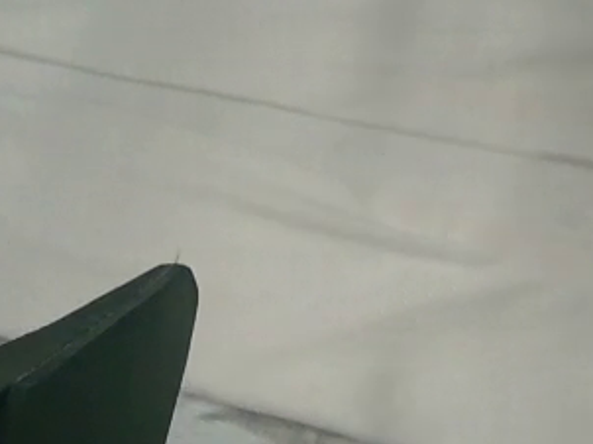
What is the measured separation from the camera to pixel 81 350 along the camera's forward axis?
10.6cm

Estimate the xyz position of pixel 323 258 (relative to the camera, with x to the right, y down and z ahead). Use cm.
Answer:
(1.3, 1.7, 35.9)

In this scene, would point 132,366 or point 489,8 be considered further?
point 489,8

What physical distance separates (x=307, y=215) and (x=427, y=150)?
64mm

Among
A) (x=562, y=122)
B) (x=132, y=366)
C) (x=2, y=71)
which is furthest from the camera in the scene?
(x=2, y=71)

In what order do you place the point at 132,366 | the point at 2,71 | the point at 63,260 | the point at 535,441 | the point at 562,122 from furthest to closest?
the point at 2,71 > the point at 63,260 > the point at 562,122 > the point at 535,441 > the point at 132,366

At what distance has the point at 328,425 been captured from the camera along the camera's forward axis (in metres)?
0.341

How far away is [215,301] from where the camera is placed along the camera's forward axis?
1.189ft

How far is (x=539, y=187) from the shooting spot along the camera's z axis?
34.9cm

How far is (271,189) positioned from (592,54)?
16.9 cm

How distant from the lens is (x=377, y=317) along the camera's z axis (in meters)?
0.348

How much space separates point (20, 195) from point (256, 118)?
119 mm

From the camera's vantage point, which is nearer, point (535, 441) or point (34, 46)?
point (535, 441)

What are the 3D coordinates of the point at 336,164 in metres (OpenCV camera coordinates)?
(0.020, -0.028, 0.368)

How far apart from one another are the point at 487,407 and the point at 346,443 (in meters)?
0.063

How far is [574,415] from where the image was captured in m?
0.323

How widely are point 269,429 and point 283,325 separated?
4.5 cm

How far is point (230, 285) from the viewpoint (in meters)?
0.363

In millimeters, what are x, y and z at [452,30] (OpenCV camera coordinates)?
(78, -95, 374)

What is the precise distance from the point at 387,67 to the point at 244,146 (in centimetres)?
8.0

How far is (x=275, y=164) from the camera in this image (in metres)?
0.373

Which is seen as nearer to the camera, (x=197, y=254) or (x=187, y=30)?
(x=197, y=254)

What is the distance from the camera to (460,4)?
377 mm
